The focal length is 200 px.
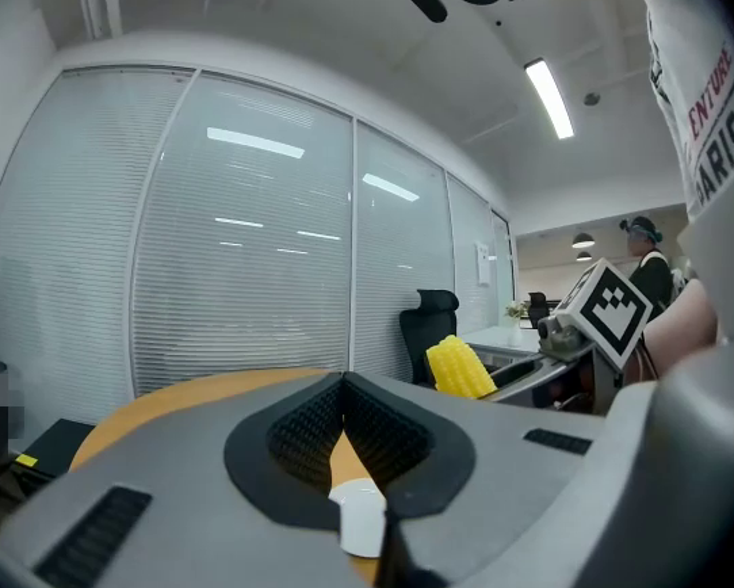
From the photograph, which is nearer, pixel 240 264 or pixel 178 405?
pixel 178 405

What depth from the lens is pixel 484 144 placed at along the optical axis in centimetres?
245.2

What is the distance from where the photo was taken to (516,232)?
2.934 metres

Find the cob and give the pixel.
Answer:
(463, 366)

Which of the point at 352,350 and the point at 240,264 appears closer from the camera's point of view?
the point at 240,264

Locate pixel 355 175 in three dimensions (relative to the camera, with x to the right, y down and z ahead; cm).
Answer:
(-5.9, -73.3, 114.1)

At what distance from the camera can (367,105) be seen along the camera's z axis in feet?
4.085

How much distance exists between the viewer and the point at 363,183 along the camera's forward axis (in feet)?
3.874

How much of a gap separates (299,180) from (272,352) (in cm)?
89.0

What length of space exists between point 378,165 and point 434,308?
40.60 inches

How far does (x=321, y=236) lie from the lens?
40.29 inches

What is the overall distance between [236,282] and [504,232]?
11.430 ft

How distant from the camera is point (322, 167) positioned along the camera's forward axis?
102.2cm

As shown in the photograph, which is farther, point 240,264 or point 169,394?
point 240,264

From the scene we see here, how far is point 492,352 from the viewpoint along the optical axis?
130.2 cm

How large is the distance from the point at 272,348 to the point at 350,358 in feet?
1.369

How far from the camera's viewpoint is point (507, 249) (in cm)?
282.7

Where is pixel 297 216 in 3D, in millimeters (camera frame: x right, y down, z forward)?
(-348, -393, 943)
